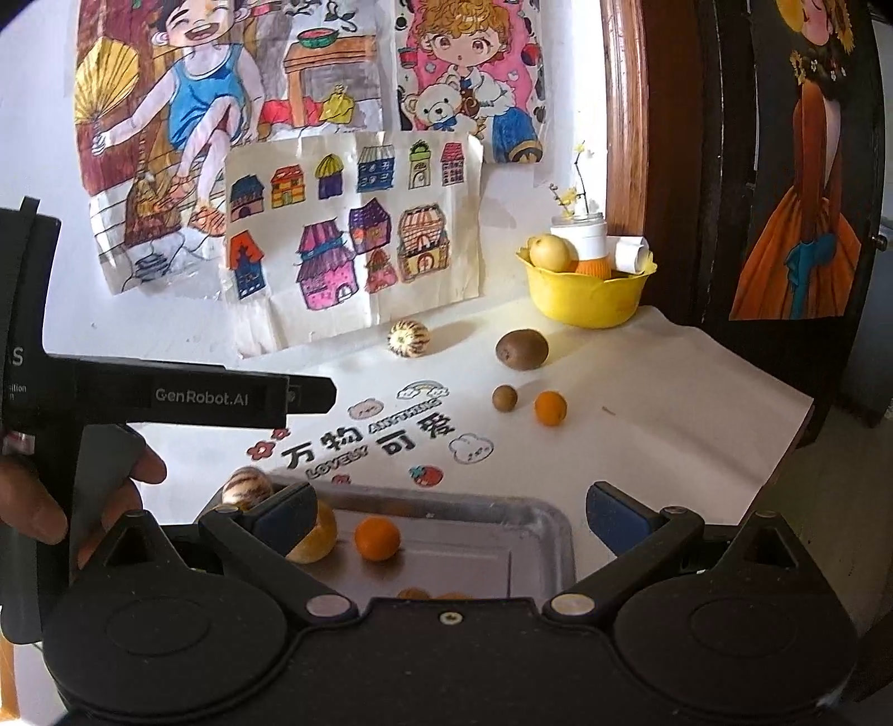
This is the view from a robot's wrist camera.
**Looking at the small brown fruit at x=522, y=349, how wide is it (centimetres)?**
6.4 cm

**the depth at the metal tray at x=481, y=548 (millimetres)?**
302 mm

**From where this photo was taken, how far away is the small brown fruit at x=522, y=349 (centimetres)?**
48.6 cm

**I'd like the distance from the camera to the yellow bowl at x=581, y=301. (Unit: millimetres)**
543 mm

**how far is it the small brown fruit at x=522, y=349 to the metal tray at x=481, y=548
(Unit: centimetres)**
25.6 cm

